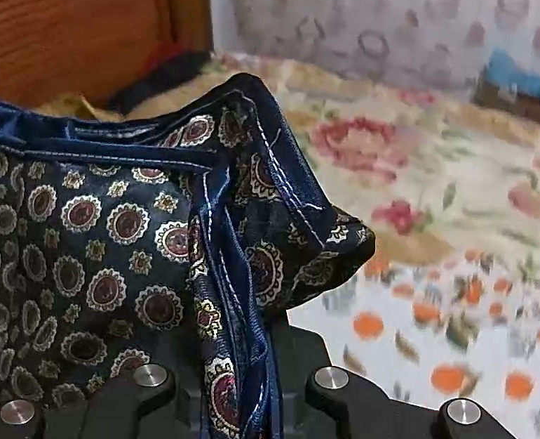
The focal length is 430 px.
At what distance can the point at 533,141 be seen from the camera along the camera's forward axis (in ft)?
3.35

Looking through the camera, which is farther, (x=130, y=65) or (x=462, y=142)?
(x=130, y=65)

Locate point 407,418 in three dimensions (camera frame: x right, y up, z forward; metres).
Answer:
(0.026, -0.037, 0.072)

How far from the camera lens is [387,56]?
1868 millimetres

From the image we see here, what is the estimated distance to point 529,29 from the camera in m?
1.46

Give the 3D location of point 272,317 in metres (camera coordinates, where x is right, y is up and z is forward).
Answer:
(0.001, -0.024, 0.104)

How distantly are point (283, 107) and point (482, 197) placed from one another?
600 mm

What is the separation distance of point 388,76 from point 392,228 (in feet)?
4.52

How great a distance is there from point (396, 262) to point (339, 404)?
0.64 metres

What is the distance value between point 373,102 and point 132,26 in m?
0.74

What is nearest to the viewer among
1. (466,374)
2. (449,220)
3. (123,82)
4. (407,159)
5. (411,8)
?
(466,374)

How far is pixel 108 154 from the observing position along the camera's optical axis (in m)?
0.14

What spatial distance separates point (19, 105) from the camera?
869 mm

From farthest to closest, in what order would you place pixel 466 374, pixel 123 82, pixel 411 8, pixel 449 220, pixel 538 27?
1. pixel 411 8
2. pixel 538 27
3. pixel 123 82
4. pixel 449 220
5. pixel 466 374

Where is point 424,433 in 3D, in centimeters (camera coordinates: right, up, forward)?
(2.8, -3.9, 6.7)

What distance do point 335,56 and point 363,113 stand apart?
969mm

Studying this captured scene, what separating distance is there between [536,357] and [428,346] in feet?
0.27

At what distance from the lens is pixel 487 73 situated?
1.61 metres

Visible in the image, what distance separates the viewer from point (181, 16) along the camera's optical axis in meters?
1.26

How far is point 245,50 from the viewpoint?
7.263ft

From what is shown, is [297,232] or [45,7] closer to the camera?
[297,232]

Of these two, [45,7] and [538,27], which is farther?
[538,27]

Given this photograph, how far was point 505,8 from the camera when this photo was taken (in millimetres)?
1469
